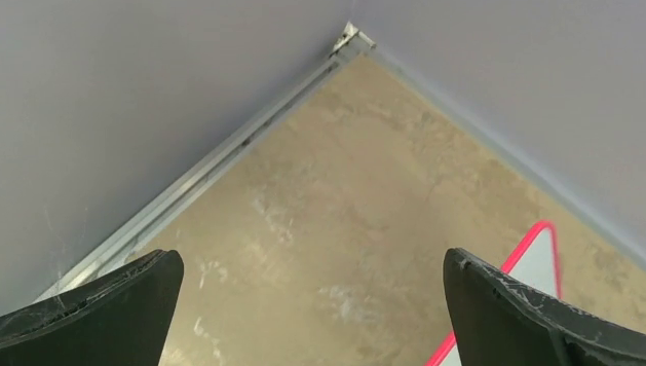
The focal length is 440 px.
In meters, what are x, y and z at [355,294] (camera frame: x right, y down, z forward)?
(0.040, 0.135, 0.534)

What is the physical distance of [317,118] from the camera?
642 mm

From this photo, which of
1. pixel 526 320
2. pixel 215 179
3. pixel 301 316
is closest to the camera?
pixel 526 320

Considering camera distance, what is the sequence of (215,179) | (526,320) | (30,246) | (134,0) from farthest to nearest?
1. (215,179)
2. (30,246)
3. (134,0)
4. (526,320)

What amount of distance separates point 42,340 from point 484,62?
65.2 centimetres

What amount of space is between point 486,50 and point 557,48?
9.5cm

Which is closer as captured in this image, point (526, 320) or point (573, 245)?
point (526, 320)

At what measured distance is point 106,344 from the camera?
3.89 inches

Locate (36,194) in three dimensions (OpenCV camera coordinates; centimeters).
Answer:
(-24.4, 1.0, 37.8)

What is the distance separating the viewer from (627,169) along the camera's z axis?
59.8 centimetres

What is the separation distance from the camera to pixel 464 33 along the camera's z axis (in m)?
0.620

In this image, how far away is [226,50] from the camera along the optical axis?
475 millimetres

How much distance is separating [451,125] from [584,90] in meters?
0.193

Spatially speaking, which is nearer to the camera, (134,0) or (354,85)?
(134,0)

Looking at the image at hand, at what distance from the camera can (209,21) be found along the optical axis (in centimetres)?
41.6

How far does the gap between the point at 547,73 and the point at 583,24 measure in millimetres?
82

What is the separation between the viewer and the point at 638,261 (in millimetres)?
661

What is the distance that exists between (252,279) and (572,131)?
0.483 meters

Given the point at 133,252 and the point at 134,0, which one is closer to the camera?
the point at 134,0

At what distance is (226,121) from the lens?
0.585 m

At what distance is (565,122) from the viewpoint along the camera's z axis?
0.612 metres

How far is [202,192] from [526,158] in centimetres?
49.1

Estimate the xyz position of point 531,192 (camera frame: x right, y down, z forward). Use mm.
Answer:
(322, 15, 672)
